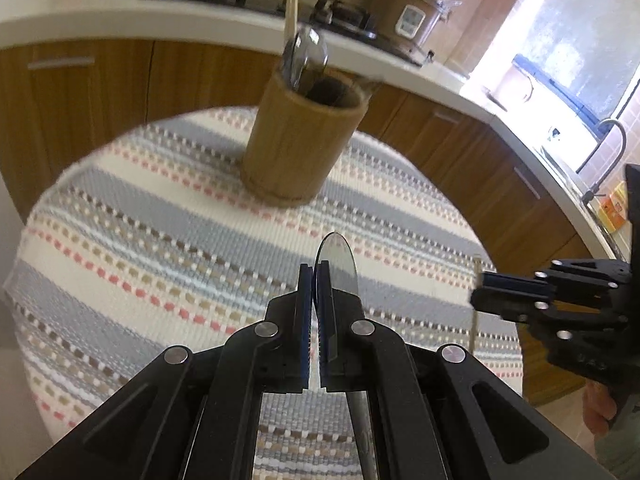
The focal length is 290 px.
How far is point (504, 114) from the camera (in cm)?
105.8
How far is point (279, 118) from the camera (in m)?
0.240
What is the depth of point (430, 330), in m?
0.277
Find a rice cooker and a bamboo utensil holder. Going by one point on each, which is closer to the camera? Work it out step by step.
Rice cooker: at (405, 16), depth: about 83.5 cm
Bamboo utensil holder: at (302, 138), depth: about 24.5 cm
Compare the depths: 24.5 < 83.5
Closer to the camera: bamboo utensil holder
